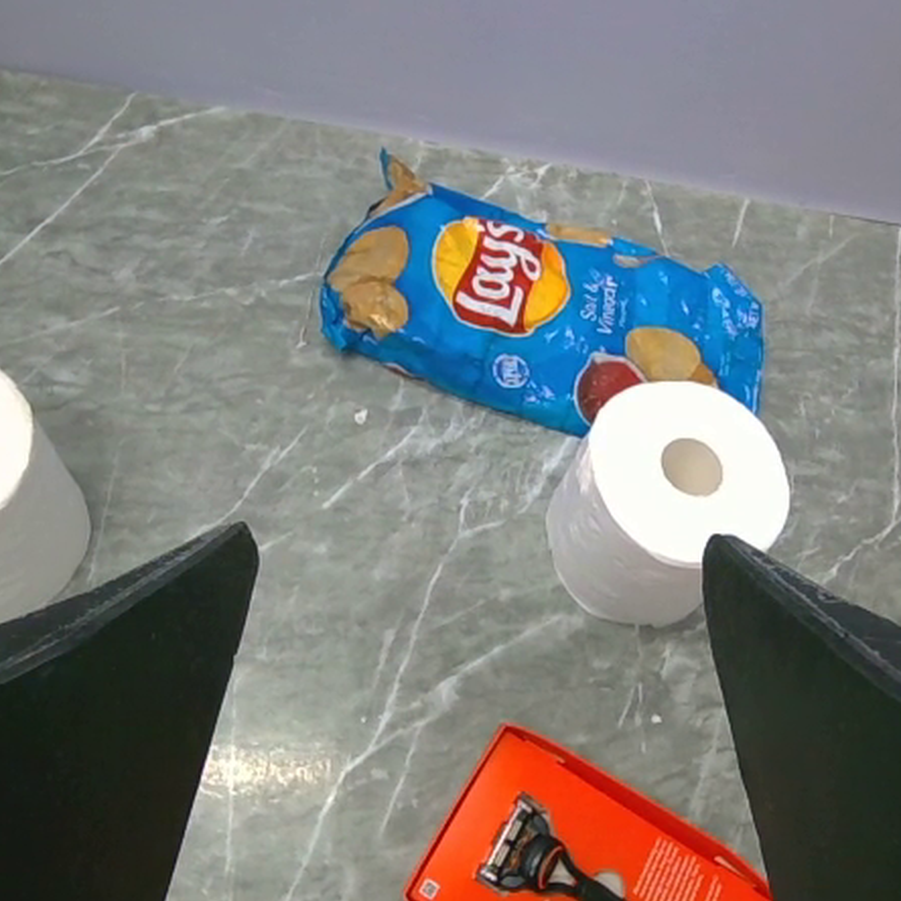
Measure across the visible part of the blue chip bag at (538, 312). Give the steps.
Actual span ≈ 30.3 cm
Opposite edges: (341, 247), (760, 387)
Apparent span = √((760 - 341)² + (387 - 247)²) = 442 px
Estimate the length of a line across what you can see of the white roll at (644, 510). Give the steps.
Actual span ≈ 14.5 cm
Opposite edges: (563, 579), (756, 417)
Apparent span = √((756 - 563)² + (579 - 417)²) = 252 px
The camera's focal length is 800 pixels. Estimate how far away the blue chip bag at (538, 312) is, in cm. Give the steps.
Depth = focal length × actual span / apparent span = 800 × 30.3 / 442 = 54.8 cm
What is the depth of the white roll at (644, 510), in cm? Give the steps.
Depth = focal length × actual span / apparent span = 800 × 14.5 / 252 = 46.0 cm
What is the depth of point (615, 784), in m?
0.409
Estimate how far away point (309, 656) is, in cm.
43.4
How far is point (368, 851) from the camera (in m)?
0.393
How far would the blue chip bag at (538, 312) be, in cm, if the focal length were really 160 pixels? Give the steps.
Depth = focal length × actual span / apparent span = 160 × 30.3 / 442 = 11.0 cm
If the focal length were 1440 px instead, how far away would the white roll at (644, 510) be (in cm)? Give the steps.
Depth = focal length × actual span / apparent span = 1440 × 14.5 / 252 = 82.9 cm
